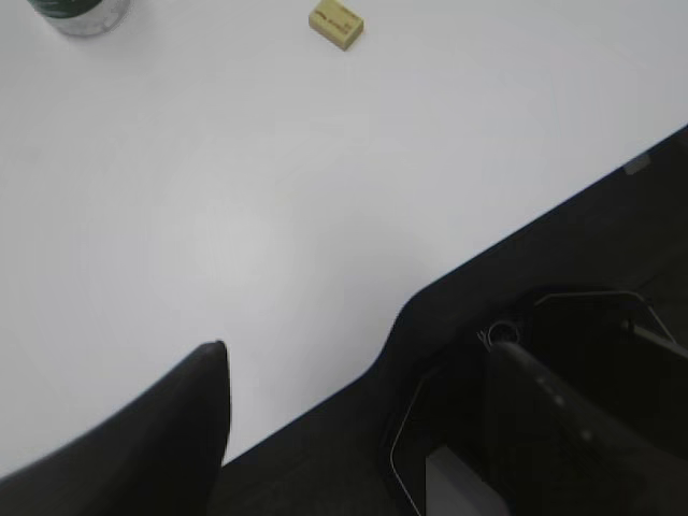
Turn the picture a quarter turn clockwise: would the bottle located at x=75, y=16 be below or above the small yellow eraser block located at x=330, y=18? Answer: above
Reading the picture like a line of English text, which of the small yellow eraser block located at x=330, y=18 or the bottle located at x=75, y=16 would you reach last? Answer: the small yellow eraser block
